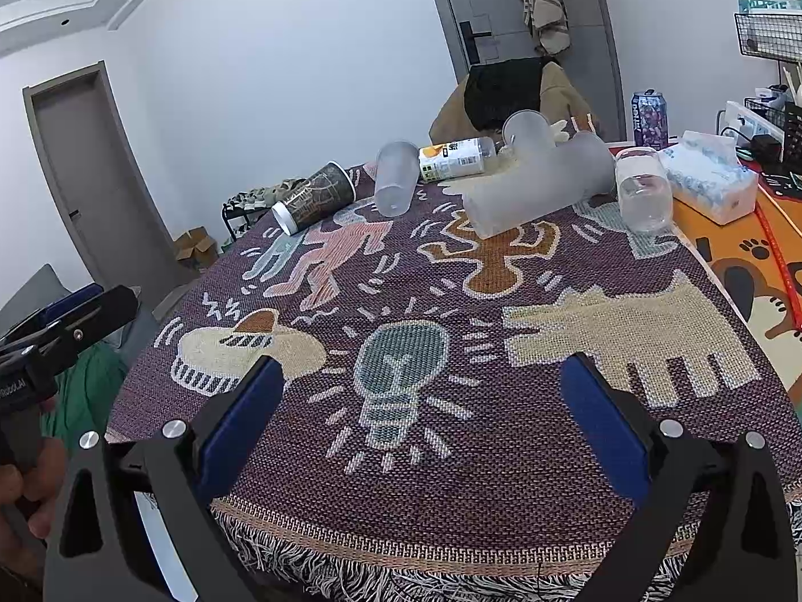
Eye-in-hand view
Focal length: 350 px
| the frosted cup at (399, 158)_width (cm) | 6.6 |
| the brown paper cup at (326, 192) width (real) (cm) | 7.3 |
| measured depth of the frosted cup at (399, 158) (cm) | 58.3 |
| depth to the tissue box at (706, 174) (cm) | 30.4 |
